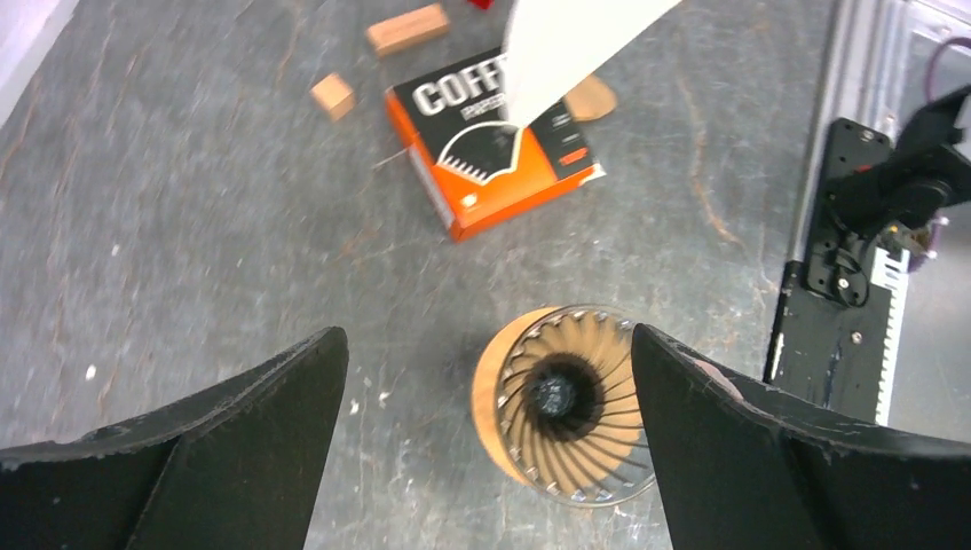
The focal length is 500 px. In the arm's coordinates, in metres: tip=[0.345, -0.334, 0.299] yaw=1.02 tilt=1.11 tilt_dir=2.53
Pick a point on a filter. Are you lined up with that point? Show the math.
Filter: pixel (554, 394)
Spot straight below the gripper: (454, 373)
Error right in the image: about 0.066 m
Error up in the image: about -0.018 m
Image right, in the arm's axes = (cos(yaw), sin(yaw)) = (cos(1.02), sin(1.02)) = (0.523, 0.852)
Image up, in the arm's axes = (-sin(yaw), cos(yaw)) = (-0.852, 0.523)
Move = error right * image right + error up * image up = 0.066 * (0.523, 0.852) + (-0.018) * (-0.852, 0.523) = (0.050, 0.047) m
Target = tip + move = (0.345, -0.334) + (0.050, 0.047) = (0.395, -0.287) m
Distance to move = sqrt(0.050^2 + 0.047^2) = 0.069 m
Lined up (within 0.02 m)? 0.069 >= 0.02, so no
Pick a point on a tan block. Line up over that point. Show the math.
Tan block: pixel (332, 92)
Spot straight below the gripper: (454, 373)
Error right in the image: about -0.109 m
Error up in the image: about 0.238 m
Image right, in the arm's axes = (cos(yaw), sin(yaw)) = (cos(1.02), sin(1.02)) = (0.523, 0.852)
Image up, in the arm's axes = (-sin(yaw), cos(yaw)) = (-0.852, 0.523)
Move = error right * image right + error up * image up = -0.109 * (0.523, 0.852) + 0.238 * (-0.852, 0.523) = (-0.260, 0.032) m
Target = tip + move = (0.345, -0.334) + (-0.260, 0.032) = (0.085, -0.302) m
Distance to move = sqrt((-0.260)^2 + 0.032^2) = 0.262 m
Lined up already (within 0.02 m)? 0.262 >= 0.02, so no
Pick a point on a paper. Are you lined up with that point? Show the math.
Paper: pixel (568, 34)
Spot straight below the gripper: (454, 373)
Error right in the image: about 0.035 m
Error up in the image: about 0.121 m
Image right, in the arm's axes = (cos(yaw), sin(yaw)) = (cos(1.02), sin(1.02)) = (0.523, 0.852)
Image up, in the arm's axes = (-sin(yaw), cos(yaw)) = (-0.852, 0.523)
Move = error right * image right + error up * image up = 0.035 * (0.523, 0.852) + 0.121 * (-0.852, 0.523) = (-0.085, 0.093) m
Target = tip + move = (0.345, -0.334) + (-0.085, 0.093) = (0.260, -0.241) m
Distance to move = sqrt((-0.085)^2 + 0.093^2) = 0.126 m
Lined up (within 0.02 m)? 0.126 >= 0.02, so no
